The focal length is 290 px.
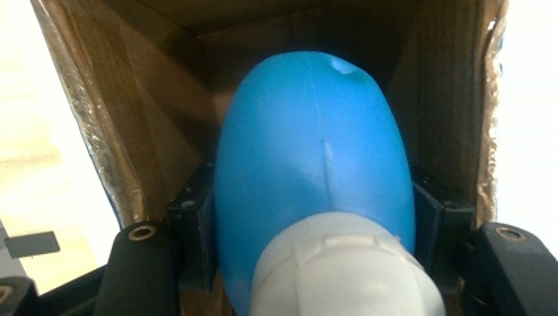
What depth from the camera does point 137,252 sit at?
65mm

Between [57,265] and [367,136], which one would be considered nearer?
[367,136]

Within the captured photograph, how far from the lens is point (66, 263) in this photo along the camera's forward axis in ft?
0.987

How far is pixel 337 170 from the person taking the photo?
75 mm

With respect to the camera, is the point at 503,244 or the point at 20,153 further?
the point at 20,153

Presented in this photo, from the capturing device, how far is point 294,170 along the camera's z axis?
0.244 ft

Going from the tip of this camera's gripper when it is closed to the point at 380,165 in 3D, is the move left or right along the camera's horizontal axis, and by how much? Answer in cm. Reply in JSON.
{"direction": "right", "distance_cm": 1.9}

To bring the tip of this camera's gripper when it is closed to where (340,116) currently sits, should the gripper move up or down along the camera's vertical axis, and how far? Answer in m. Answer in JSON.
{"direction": "up", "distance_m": 0.019}

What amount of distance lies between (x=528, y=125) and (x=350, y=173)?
10.39 inches

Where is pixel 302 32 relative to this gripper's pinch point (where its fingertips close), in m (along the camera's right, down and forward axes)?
(0.009, -0.107, 0.112)

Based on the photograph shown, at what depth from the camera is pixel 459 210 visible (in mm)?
77

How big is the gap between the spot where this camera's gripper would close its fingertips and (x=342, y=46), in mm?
146

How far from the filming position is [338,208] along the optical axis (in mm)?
73

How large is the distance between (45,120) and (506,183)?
42.5 cm

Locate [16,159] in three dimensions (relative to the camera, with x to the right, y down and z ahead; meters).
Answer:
(-0.248, 0.002, 0.268)

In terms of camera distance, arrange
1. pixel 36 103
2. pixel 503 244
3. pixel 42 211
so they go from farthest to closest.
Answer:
pixel 42 211 → pixel 36 103 → pixel 503 244

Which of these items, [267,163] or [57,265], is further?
[57,265]

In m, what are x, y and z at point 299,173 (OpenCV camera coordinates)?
(0.005, 0.004, 0.074)

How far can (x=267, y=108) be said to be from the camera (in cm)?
8.1

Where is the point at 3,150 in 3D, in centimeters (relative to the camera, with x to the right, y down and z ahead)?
(-25.8, -0.7, 26.5)

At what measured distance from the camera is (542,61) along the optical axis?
234 millimetres

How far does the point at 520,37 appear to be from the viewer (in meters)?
0.229

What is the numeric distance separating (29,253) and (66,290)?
0.316m

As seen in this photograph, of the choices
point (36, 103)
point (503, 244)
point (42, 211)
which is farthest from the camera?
point (42, 211)

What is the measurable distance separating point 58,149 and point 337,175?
29.4cm

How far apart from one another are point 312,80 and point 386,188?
0.037m

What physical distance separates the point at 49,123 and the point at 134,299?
0.281 m
